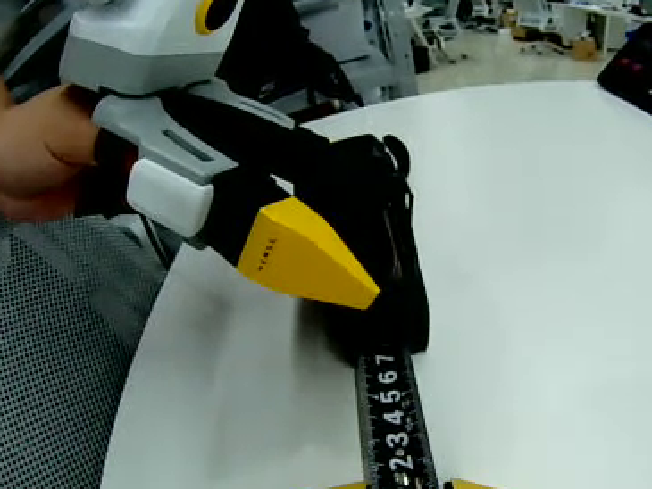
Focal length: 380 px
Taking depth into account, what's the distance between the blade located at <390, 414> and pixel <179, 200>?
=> Approximately 0.105 metres
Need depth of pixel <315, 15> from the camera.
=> Approximately 0.894 metres
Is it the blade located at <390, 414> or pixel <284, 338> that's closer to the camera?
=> The blade located at <390, 414>
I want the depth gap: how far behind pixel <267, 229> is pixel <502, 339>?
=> Approximately 0.027 metres
